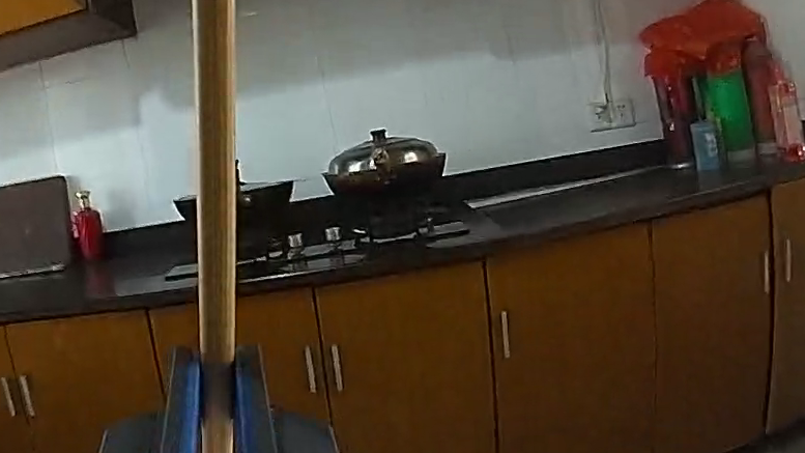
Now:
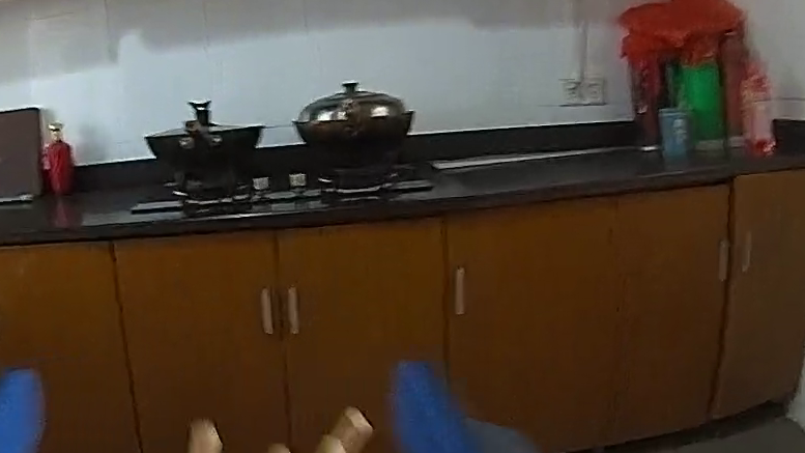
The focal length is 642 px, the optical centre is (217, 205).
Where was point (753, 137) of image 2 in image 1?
[785, 143]
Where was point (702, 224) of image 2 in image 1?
[742, 238]
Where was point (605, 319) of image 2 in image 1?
[653, 347]
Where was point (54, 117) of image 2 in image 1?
[80, 184]
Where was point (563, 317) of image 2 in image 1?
[610, 349]
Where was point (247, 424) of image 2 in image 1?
out of view
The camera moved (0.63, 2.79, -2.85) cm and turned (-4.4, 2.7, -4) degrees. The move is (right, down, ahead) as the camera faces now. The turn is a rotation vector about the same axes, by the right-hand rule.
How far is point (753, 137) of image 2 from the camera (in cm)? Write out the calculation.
Match in image 1: (785, 143)
Lens distortion: too large to triangulate
Estimated depth: about 122.6 cm
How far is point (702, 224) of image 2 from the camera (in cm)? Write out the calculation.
Match in image 1: (742, 238)
Lens distortion: too large to triangulate
Estimated depth: about 120.0 cm
